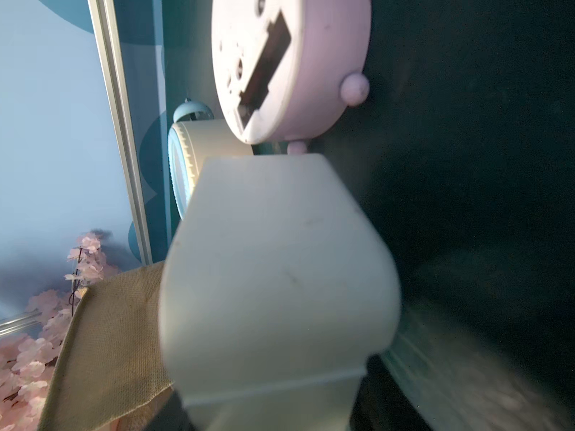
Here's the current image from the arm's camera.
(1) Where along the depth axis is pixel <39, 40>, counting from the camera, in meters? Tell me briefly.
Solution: The camera sees pixel <39, 40> at a depth of 0.350 m.
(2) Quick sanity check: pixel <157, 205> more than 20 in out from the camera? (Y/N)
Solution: Y
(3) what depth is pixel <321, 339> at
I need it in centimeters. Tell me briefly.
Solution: In camera coordinates, pixel <321, 339> has a depth of 5.7 cm.
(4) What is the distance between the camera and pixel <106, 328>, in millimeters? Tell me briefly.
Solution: Pixel <106, 328> sits 302 mm from the camera.
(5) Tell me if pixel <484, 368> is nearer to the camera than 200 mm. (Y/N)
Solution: Y
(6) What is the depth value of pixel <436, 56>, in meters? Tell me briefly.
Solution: From the viewpoint of this photo, pixel <436, 56> is 0.079 m away.
